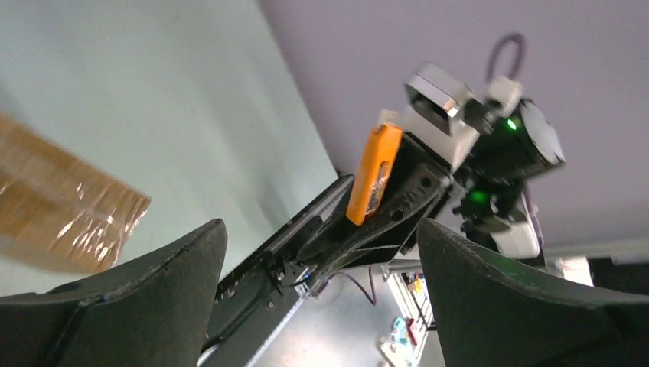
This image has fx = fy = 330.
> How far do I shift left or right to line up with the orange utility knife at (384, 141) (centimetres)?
right 3.6
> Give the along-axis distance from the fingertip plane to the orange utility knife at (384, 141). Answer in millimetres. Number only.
59
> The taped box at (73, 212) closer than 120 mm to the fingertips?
No
